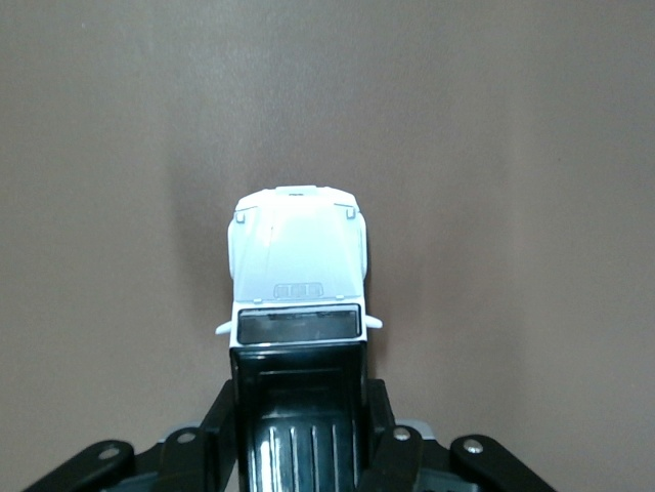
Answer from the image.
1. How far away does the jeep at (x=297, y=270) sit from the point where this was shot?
14.1 cm
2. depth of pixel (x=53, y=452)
17.2 cm
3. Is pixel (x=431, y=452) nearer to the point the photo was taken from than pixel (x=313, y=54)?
yes
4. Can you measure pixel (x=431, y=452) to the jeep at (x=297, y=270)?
7.1 cm
